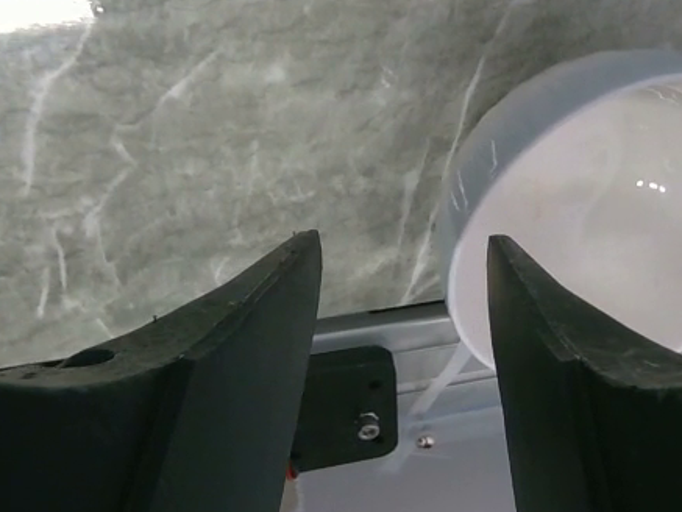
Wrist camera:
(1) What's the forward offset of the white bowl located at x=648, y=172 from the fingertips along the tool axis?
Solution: 0.062 metres ahead.
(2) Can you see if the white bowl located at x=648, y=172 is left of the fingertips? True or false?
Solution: false
